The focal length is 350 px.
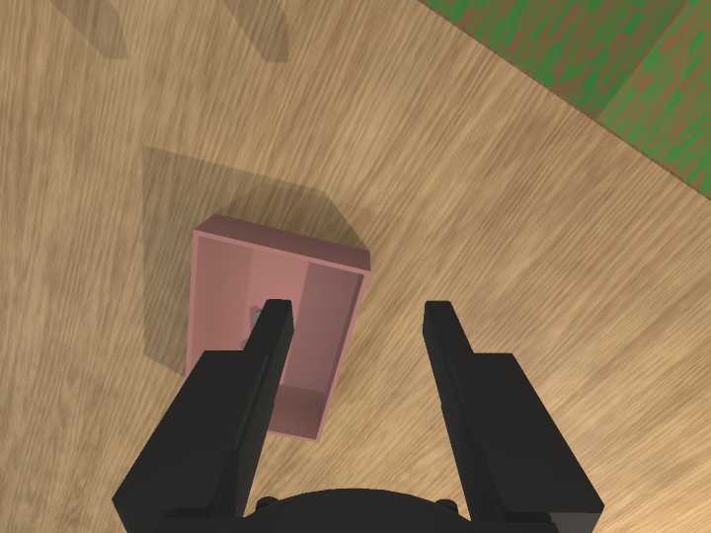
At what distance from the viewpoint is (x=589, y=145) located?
0.211m

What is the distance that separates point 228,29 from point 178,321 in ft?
0.665

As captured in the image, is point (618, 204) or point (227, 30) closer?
point (227, 30)

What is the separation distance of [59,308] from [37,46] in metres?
0.179

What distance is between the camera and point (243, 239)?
0.210 meters

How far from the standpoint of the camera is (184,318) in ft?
0.889

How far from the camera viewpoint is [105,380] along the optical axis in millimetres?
300

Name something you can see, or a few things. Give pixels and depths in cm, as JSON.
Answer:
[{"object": "tray", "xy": [263, 276], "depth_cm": 25.1}]

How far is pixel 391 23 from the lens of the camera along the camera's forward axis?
187 millimetres

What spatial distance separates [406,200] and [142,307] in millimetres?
214

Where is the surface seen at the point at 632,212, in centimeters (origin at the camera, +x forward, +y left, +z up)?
(22.8, -18.1, 3.5)

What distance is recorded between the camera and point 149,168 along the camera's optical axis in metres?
0.223

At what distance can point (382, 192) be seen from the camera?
226mm

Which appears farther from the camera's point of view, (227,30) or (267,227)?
(267,227)

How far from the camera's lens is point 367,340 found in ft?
0.905

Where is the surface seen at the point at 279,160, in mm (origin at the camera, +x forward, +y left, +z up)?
(219, 47, 66)

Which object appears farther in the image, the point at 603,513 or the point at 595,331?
the point at 603,513

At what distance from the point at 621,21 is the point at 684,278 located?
93.4 cm
